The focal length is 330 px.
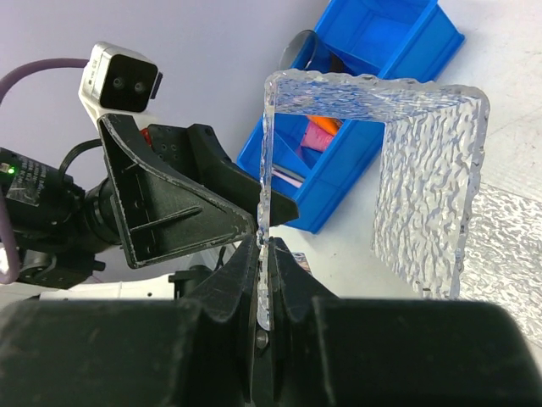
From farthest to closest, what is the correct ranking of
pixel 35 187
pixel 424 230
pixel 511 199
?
pixel 511 199
pixel 35 187
pixel 424 230

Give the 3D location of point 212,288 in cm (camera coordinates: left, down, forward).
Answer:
(1.5, 2.2, 8.6)

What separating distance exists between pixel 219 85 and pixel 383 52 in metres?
0.34

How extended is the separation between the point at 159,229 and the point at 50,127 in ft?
1.78

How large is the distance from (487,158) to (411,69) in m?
0.14

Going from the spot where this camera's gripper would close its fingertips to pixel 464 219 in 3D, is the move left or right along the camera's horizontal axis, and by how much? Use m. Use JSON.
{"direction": "right", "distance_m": 0.092}

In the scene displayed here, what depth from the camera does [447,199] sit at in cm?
16.1

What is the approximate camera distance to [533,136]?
331mm

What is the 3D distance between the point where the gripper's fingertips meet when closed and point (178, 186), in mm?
79

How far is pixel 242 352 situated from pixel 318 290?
0.091ft

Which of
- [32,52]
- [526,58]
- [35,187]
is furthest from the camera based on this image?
[32,52]

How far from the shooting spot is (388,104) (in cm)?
16.4

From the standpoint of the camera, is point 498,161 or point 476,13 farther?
point 476,13

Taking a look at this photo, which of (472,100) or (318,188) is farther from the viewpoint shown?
(318,188)

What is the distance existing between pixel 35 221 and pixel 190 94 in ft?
1.66

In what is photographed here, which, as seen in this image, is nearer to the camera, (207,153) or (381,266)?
(207,153)

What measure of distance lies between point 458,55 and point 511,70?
73 mm

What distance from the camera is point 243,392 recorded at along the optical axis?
0.07 metres

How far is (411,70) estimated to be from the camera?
414mm

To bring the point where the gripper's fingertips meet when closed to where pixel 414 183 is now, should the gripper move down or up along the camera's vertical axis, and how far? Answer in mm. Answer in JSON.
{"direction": "up", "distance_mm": 29}

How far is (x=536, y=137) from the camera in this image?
32.9 cm

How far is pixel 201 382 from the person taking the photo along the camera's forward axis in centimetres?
4.5

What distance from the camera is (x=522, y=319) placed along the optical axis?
300 mm

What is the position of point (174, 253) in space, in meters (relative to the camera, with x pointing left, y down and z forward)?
(0.057, 0.031, 0.201)

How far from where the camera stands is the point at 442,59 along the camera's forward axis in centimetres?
42.3

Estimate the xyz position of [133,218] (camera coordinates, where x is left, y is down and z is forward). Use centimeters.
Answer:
(8.6, 1.0, 21.0)

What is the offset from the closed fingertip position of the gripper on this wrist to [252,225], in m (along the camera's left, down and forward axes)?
(0.006, -0.006, 0.035)
